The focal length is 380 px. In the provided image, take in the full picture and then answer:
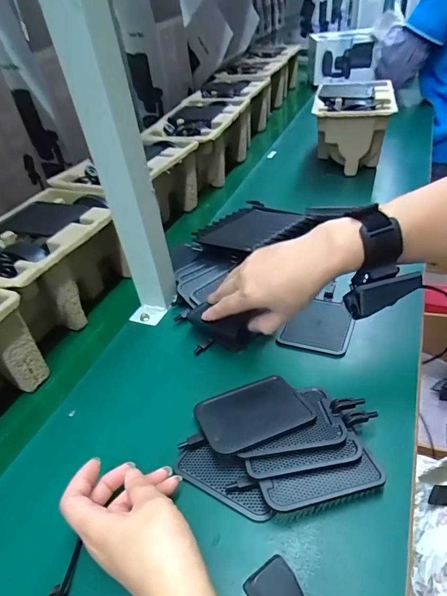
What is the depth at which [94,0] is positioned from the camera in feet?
1.177

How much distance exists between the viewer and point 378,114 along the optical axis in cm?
70.0

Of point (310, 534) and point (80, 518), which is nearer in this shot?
point (80, 518)

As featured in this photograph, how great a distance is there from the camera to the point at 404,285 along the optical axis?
35.4cm

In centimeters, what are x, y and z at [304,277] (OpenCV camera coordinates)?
(7.5, -1.5, 35.1)

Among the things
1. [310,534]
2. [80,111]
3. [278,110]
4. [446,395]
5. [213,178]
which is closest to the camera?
[310,534]

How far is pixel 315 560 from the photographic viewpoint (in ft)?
0.799

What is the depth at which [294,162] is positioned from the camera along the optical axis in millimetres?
938

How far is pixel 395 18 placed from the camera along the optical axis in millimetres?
1245

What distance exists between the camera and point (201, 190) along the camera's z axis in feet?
2.576

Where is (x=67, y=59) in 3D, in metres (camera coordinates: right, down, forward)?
(-0.128, -0.192, 0.366)

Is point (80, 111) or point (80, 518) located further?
point (80, 111)

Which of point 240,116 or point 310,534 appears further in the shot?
point 240,116

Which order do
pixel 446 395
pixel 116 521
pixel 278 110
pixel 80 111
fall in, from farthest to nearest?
pixel 278 110
pixel 446 395
pixel 80 111
pixel 116 521

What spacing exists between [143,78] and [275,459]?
1.019 meters

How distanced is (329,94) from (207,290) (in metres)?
0.548

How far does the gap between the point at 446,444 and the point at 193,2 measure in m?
1.431

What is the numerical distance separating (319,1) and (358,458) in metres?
1.970

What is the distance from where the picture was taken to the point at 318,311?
478 mm

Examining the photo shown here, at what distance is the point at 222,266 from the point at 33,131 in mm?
536

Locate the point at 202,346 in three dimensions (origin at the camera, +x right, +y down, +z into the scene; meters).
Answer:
(-0.023, 0.059, 0.434)

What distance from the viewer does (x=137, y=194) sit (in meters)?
0.422

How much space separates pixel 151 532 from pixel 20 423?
26.3cm
